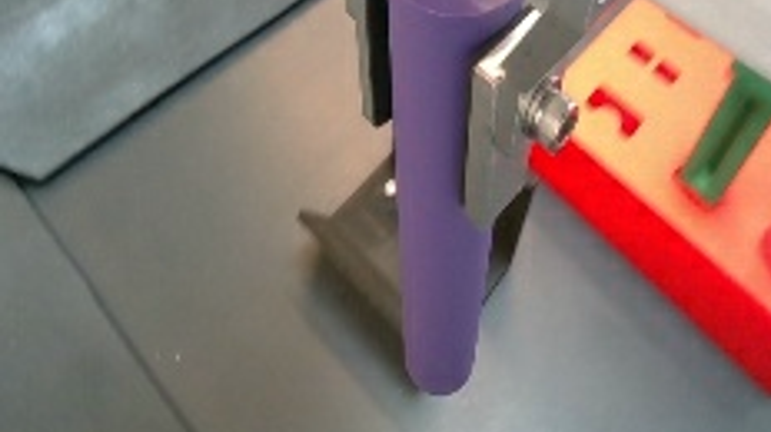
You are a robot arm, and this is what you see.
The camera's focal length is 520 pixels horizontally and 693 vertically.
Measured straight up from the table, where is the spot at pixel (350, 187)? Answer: Approx. 0 mm.
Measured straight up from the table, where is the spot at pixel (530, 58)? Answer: Approx. 256 mm.
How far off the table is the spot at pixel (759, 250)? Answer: Approx. 49 mm.
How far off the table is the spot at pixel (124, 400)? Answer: Approx. 27 mm.
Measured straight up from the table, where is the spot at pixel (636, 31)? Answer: Approx. 49 mm.
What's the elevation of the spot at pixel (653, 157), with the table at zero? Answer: Approx. 50 mm.
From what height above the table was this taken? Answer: Approx. 326 mm.
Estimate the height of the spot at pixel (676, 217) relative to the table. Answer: Approx. 50 mm.
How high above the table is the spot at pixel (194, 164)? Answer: Approx. 0 mm.
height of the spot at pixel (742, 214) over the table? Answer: Approx. 49 mm.
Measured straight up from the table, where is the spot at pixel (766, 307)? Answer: Approx. 48 mm.
